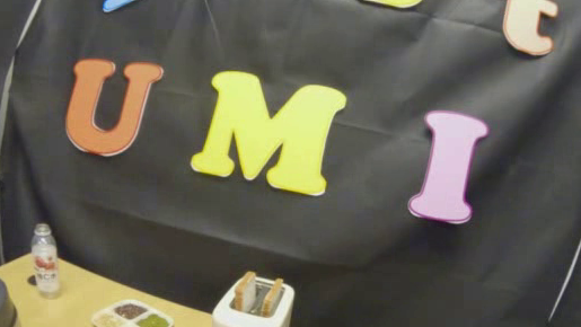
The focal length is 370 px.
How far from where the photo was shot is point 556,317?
0.743 metres

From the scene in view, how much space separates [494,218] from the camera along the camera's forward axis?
0.829 metres

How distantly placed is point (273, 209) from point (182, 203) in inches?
9.99

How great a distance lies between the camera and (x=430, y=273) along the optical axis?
845 millimetres

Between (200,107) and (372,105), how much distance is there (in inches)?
18.13

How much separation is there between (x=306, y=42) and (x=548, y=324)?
1155mm

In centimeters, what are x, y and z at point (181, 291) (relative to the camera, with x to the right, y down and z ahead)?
(-32.1, 39.0, 93.7)

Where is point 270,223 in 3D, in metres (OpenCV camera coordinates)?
(-0.054, 0.173, 0.923)

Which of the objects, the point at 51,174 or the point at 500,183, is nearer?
the point at 500,183

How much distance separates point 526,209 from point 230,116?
839 mm

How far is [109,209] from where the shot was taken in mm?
954

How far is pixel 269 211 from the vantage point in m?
0.928

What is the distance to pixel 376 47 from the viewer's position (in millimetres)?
941

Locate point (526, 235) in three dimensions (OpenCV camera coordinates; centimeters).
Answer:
(62.2, 20.5, 80.7)

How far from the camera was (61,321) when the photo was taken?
0.635 m

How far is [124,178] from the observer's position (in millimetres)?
958

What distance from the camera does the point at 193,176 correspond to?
0.962 meters

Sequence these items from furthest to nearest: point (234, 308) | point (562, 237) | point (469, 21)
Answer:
point (469, 21), point (562, 237), point (234, 308)

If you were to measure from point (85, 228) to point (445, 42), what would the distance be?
1198mm

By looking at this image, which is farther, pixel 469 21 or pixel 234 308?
pixel 469 21

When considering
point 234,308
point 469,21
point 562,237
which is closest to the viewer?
point 234,308

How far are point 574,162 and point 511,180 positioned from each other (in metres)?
0.230

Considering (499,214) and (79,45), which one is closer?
(499,214)
